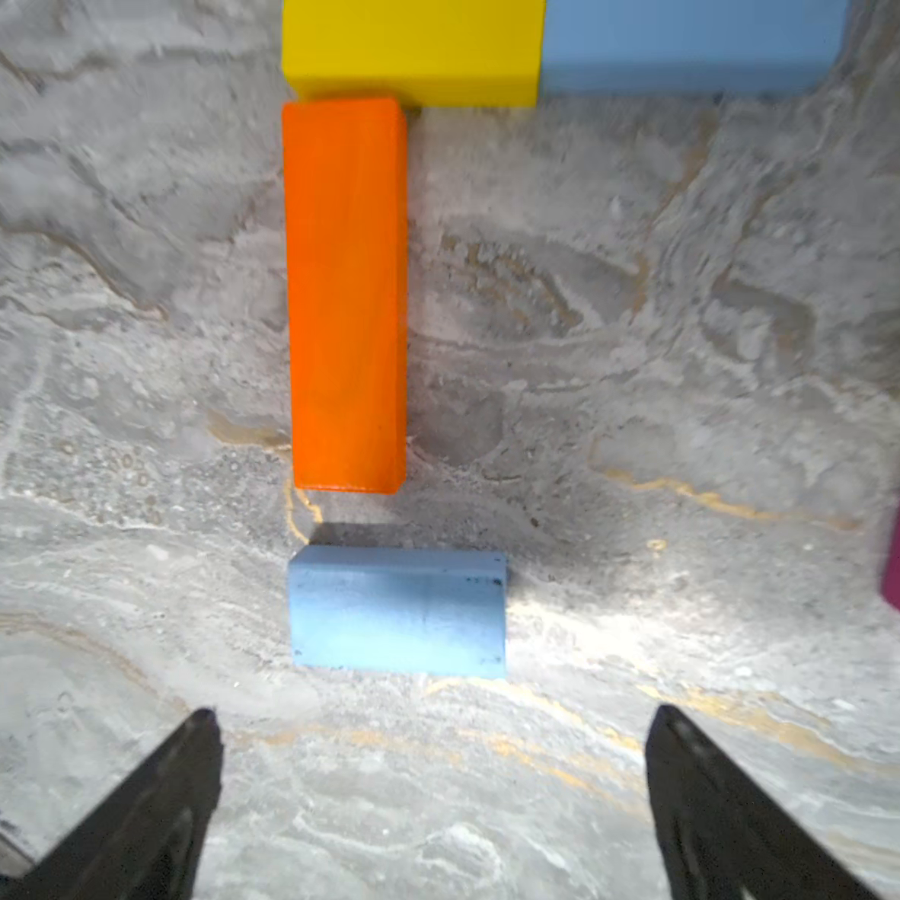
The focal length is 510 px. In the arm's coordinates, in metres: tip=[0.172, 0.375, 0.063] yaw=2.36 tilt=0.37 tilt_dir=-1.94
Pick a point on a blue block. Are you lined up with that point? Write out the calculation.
Blue block: at (388, 611)
Spot straight below the gripper: (470, 630)
Gap right in the image ~ -0.023 m
Gap up in the image ~ 0.004 m
Image right, in the arm's axes = (cos(yaw), sin(yaw)) = (cos(2.36), sin(2.36)) = (-0.710, 0.704)
Image up, in the arm's axes = (-sin(yaw), cos(yaw)) = (-0.704, -0.710)
Move = gap right * image right + gap up * image up = -0.023 * (-0.710, 0.704) + 0.004 * (-0.704, -0.710) = (0.014, -0.019) m
Target = tip + move = (0.172, 0.375) + (0.014, -0.019) = (0.186, 0.356) m
Distance to move = sqrt(0.014**2 + (-0.019)**2) = 0.024 m
Lined up (within 0.02 m)? 0.024 >= 0.02, so no
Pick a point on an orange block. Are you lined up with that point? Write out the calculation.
Orange block: at (343, 138)
Spot straight below the gripper: (470, 630)
Gap right in the image ~ -0.033 m
Gap up in the image ~ 0.117 m
Image right, in the arm's axes = (cos(yaw), sin(yaw)) = (cos(2.36), sin(2.36)) = (-0.710, 0.704)
Image up, in the arm's axes = (-sin(yaw), cos(yaw)) = (-0.704, -0.710)
Move = gap right * image right + gap up * image up = -0.033 * (-0.710, 0.704) + 0.117 * (-0.704, -0.710) = (-0.059, -0.106) m
Target = tip + move = (0.172, 0.375) + (-0.059, -0.106) = (0.113, 0.269) m
Distance to move = sqrt((-0.059)**2 + (-0.106)**2) = 0.121 m
Lined up (within 0.02 m)? 0.121 >= 0.02, so no
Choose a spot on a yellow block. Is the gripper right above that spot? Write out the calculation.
Yellow block: at (424, 52)
Spot straight below the gripper: (470, 630)
Gap right in the image ~ -0.013 m
Gap up in the image ~ 0.132 m
Image right, in the arm's axes = (cos(yaw), sin(yaw)) = (cos(2.36), sin(2.36)) = (-0.710, 0.704)
Image up, in the arm's axes = (-sin(yaw), cos(yaw)) = (-0.704, -0.710)
Move = gap right * image right + gap up * image up = -0.013 * (-0.710, 0.704) + 0.132 * (-0.704, -0.710) = (-0.084, -0.103) m
Target = tip + move = (0.172, 0.375) + (-0.084, -0.103) = (0.088, 0.272) m
Distance to move = sqrt((-0.084)**2 + (-0.103)**2) = 0.133 m
Lined up (within 0.02 m)? 0.133 >= 0.02, so no
